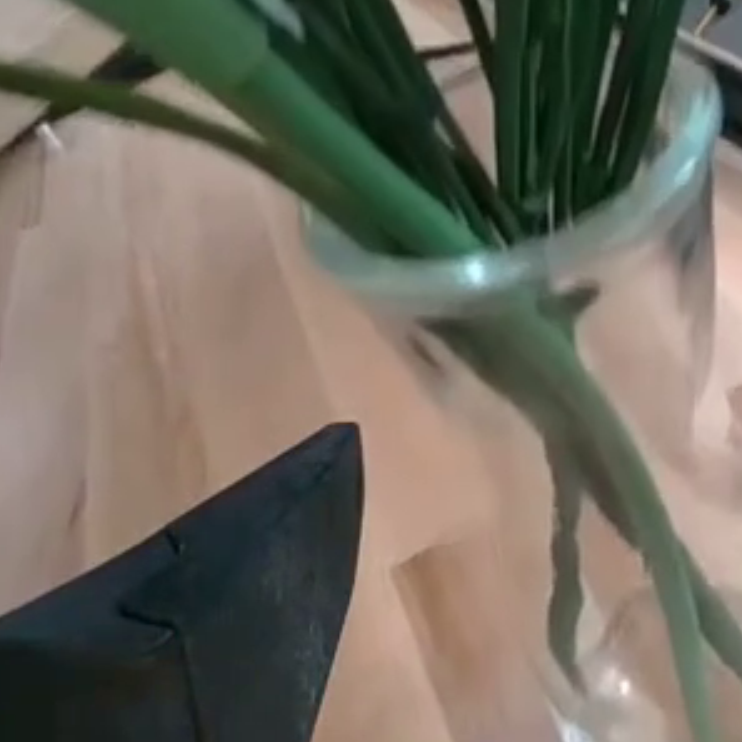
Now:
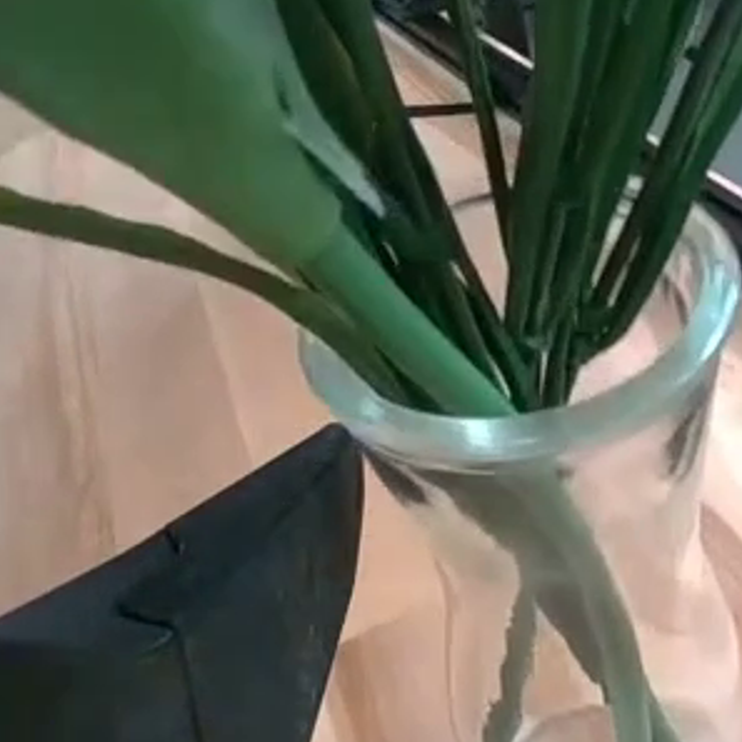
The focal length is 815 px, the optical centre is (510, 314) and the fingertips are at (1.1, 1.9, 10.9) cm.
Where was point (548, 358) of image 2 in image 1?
[550, 220]
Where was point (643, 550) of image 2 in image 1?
[657, 398]
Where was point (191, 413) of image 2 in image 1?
[271, 354]
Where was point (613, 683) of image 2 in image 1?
[650, 552]
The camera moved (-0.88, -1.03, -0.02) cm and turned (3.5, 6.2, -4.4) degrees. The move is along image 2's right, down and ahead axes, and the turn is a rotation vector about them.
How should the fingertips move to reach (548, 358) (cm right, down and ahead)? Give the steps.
In image 1: (550, 220)
Lens distortion: small
Corrected for the turn = (550, 220) rotated by (-3.5, -6.2, 4.4) degrees = (467, 270)
Shift in y = 270 − 358 = -88 px
Pixels from centre = 270 − 314 = -44 px
Depth = (focal length × move down − pixels from centre × move ahead) ÷ shift = (815 × (-1.03) − (-44) × (-0.02)) ÷ (-88) = (-839.45 − 0.88) ÷ (-88) = -840.33 ÷ (-88) = 9.5 cm
Right of the camera = (x − centre x) × depth ÷ focal length = (548 − 510) × 9.5 ÷ 815 = 0.4 cm
Down from the camera = (y − centre y) × depth ÷ focal length = (358 − 314) × 9.5 ÷ 815 = 0.5 cm
Offset = (right, down, depth) − fingertips = (0.4, 0.5, 9.5) − (1.1, 1.9, 10.9) = (-0.7, -1.4, -1.4) cm
Between the fingers? maybe
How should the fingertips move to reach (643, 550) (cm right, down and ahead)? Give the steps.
In image 1: (657, 398)
Lens distortion: small
Corrected for the turn = (657, 398) rotated by (-3.5, -6.2, 4.4) degrees = (560, 455)
Shift in y = 455 − 550 = -95 px
Pixels from centre = 455 − 314 = 141 px
Depth = (focal length × move down − pixels from centre × move ahead) ÷ shift = (815 × (-1.03) − 141 × (-0.02)) ÷ (-95) = (-839.45 − (-2.82)) ÷ (-95) = -836.63 ÷ (-95) = 8.8 cm
Right of the camera = (x − centre x) × depth ÷ focal length = (643 − 510) × 8.8 ÷ 815 = 1.4 cm
Down from the camera = (y − centre y) × depth ÷ focal length = (550 − 314) × 8.8 ÷ 815 = 2.5 cm
Offset = (right, down, depth) − fingertips = (1.4, 2.5, 8.8) − (1.1, 1.9, 10.9) = (0.3, 0.6, -2.1) cm
Between the fingers? yes
